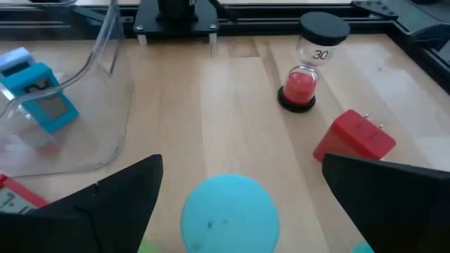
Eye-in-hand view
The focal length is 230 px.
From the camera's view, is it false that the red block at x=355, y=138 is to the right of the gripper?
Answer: no
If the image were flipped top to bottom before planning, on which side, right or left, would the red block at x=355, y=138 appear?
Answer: right
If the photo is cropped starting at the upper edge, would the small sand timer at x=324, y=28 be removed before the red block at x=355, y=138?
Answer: yes
